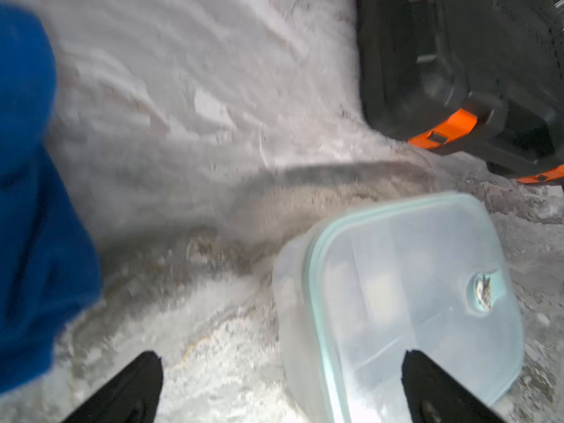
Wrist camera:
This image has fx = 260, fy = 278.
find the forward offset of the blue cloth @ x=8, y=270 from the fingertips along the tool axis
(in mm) 28
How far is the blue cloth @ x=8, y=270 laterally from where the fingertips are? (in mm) left: 118
